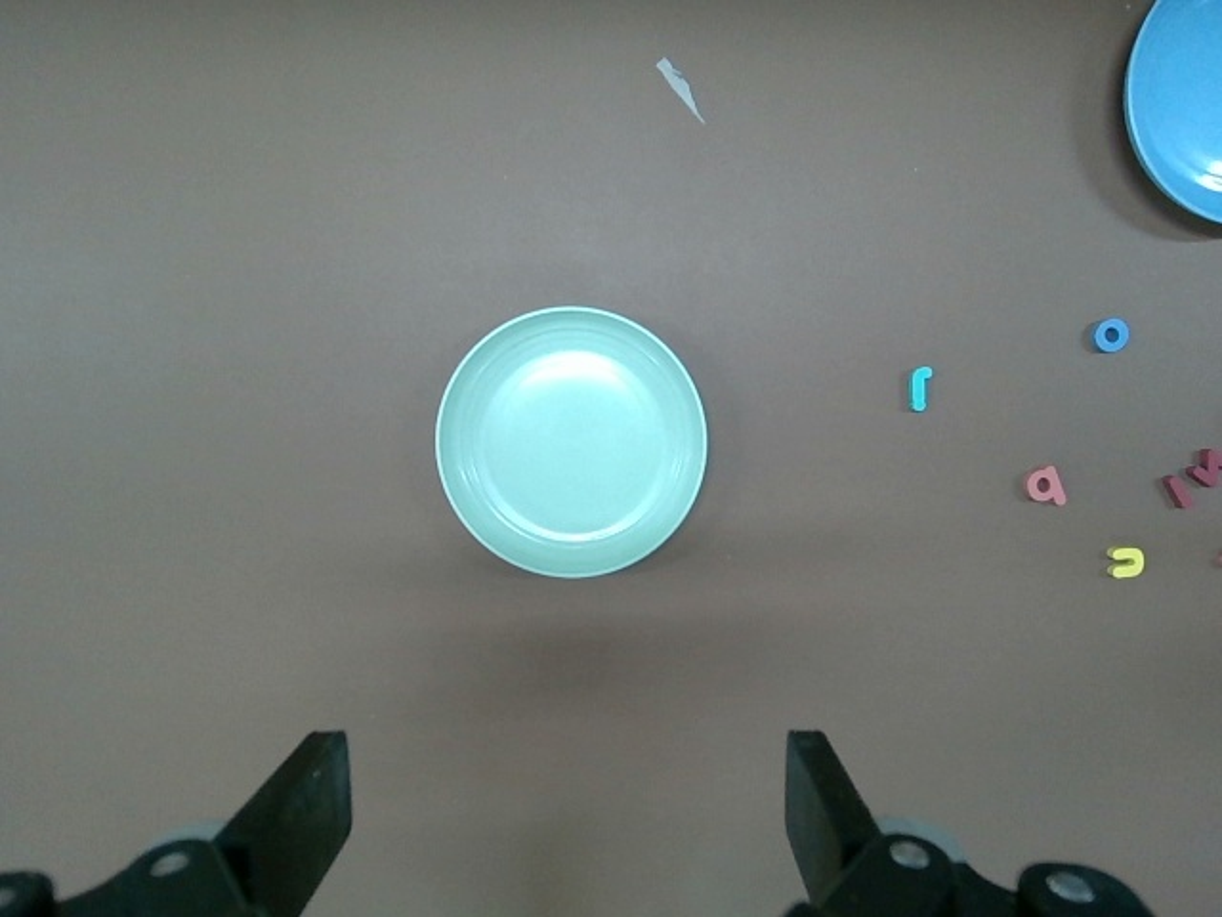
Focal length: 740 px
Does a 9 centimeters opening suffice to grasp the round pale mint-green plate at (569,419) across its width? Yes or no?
no
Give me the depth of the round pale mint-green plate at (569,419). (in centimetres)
55.4
